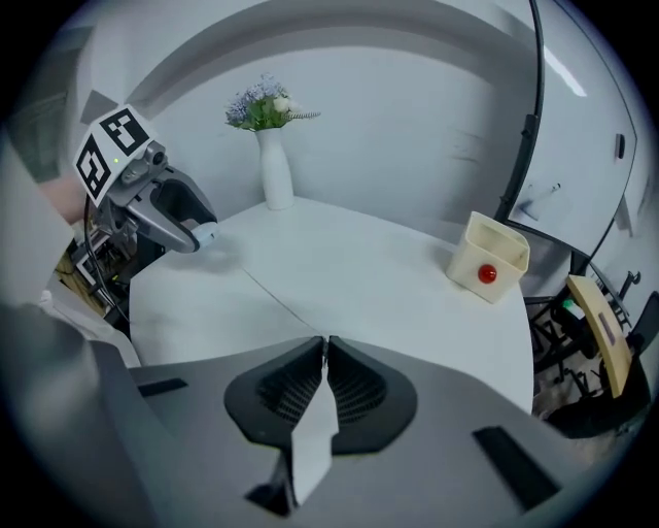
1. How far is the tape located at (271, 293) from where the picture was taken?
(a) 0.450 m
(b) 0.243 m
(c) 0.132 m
b
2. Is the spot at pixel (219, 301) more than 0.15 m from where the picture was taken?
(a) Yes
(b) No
a
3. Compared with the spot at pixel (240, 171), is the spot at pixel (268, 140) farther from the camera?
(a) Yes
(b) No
b
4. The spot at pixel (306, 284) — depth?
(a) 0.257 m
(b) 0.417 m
a
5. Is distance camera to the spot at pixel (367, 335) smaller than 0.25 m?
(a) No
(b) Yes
b
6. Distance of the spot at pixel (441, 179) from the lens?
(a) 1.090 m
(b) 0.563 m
b
